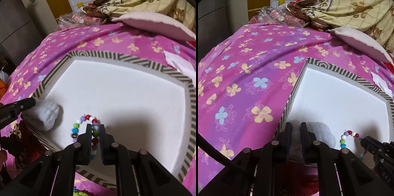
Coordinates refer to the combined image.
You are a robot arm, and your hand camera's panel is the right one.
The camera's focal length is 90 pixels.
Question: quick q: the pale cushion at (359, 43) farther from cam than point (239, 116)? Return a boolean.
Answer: True

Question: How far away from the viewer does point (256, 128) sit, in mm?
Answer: Its depth is about 157 millimeters.

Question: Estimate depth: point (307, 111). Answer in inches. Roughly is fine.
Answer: Around 7 inches.

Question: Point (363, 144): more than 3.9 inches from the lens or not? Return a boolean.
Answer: True

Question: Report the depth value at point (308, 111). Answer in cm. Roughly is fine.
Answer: It's about 18 centimeters away.

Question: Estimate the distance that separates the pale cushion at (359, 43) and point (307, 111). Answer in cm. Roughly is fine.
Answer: I'd say 41 centimeters.

